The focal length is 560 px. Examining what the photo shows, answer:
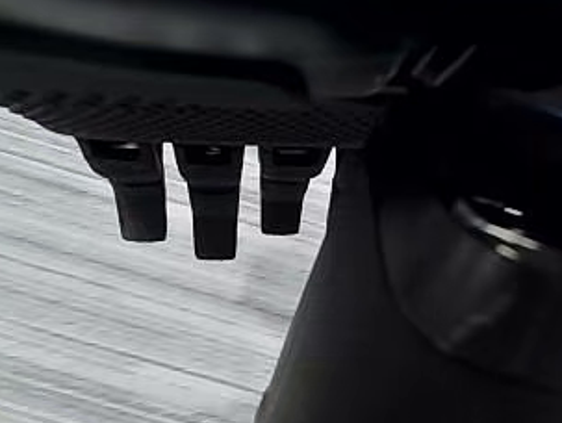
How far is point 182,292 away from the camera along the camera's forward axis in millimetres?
577

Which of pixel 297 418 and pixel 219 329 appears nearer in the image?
pixel 297 418

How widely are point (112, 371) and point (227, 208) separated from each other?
45.9 cm

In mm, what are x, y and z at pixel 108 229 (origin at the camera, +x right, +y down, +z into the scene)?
(-183, 19, 594)

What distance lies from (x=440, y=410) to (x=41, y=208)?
1.970 feet

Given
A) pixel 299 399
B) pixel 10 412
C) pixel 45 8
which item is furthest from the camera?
pixel 10 412

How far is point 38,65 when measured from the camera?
6.1 centimetres

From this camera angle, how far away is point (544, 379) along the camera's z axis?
60 mm

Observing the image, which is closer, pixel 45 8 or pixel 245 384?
pixel 45 8

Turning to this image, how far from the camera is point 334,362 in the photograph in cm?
7.1

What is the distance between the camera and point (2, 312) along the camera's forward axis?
0.56 meters

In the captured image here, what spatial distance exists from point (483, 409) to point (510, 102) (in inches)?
1.36

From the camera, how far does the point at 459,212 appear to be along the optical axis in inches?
2.36

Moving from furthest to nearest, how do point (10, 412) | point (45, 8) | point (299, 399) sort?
point (10, 412), point (299, 399), point (45, 8)

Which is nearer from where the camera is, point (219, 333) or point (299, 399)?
point (299, 399)

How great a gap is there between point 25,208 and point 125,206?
0.51 meters

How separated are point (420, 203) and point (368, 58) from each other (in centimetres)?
1.6

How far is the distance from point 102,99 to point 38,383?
0.55 metres

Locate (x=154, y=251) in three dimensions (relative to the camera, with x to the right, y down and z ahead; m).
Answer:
(-0.133, 0.043, 0.589)

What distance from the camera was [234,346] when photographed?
22.10 inches

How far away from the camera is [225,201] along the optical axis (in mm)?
147

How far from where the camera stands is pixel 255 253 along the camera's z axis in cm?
59.2

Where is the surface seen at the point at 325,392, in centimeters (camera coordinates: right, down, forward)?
(0.6, 2.4, 7.2)
